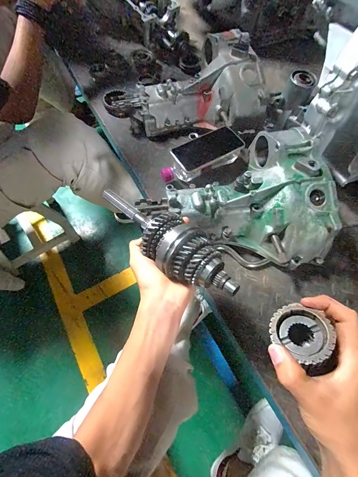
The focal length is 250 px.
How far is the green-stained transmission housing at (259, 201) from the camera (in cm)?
51.6
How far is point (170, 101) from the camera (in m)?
0.599
